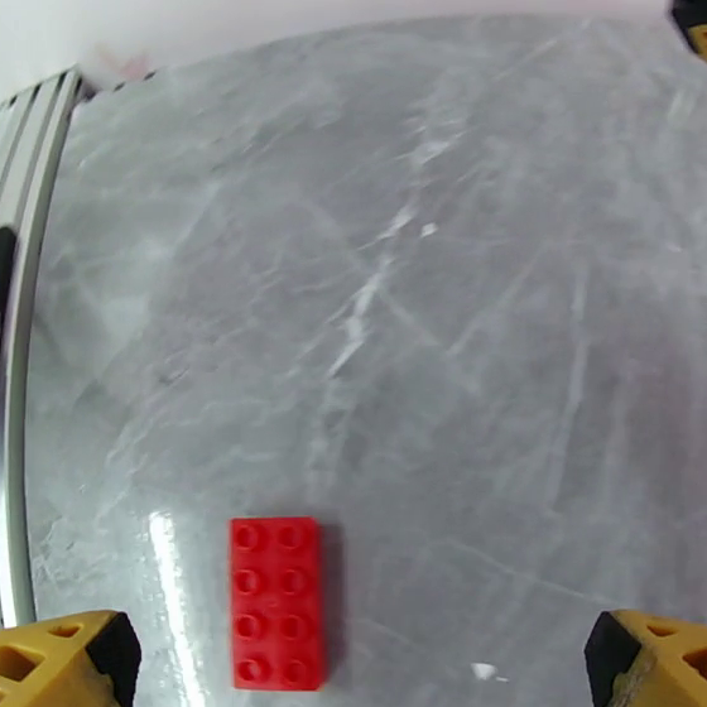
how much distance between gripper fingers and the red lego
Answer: 9.1 cm
